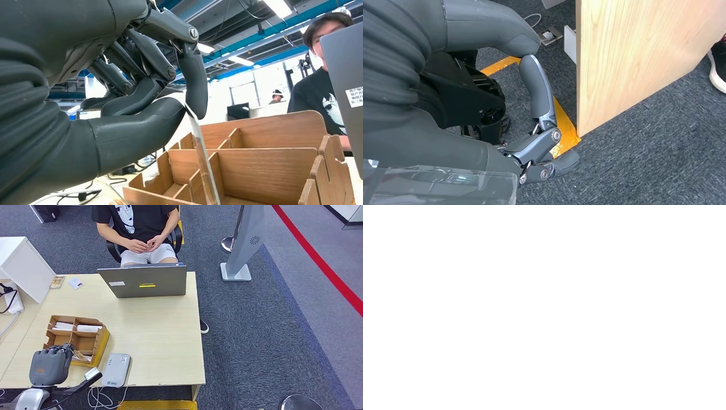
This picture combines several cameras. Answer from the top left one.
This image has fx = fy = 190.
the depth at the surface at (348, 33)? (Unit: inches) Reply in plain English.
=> The range from the camera to the surface at (348, 33) is 10.8 in.
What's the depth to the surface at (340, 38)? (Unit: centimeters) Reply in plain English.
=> The camera sees the surface at (340, 38) at a depth of 28.3 cm.
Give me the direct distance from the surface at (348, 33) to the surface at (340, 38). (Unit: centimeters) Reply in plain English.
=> In the real scene, the surface at (348, 33) and the surface at (340, 38) are separated by 1.1 cm, point to point.
